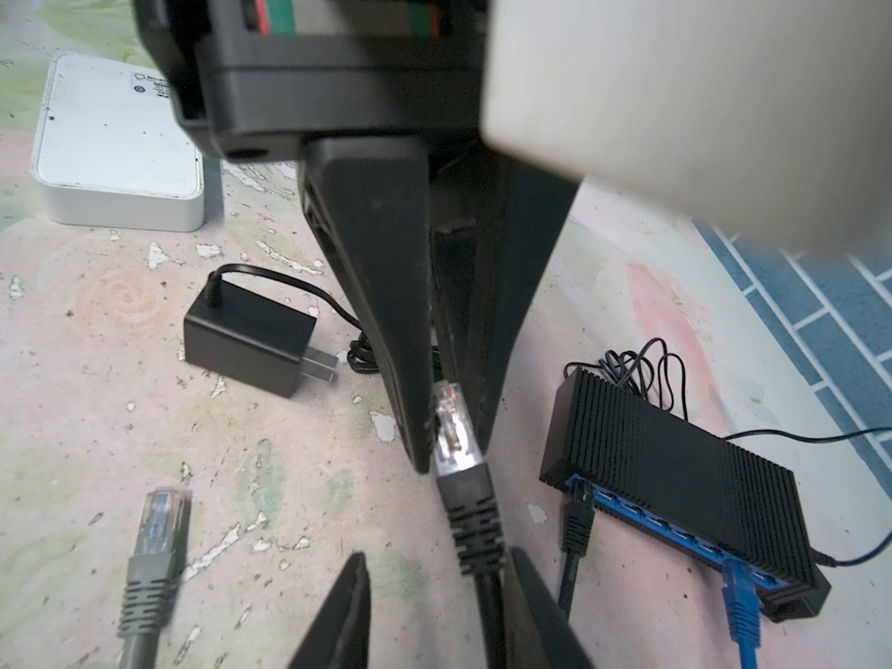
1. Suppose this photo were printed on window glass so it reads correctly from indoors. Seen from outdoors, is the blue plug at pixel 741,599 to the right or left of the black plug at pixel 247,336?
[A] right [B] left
B
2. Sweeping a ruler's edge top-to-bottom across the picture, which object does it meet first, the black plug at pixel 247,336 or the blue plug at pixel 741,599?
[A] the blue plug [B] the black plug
B
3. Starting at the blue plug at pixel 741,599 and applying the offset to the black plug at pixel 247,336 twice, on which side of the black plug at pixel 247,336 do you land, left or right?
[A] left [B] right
A
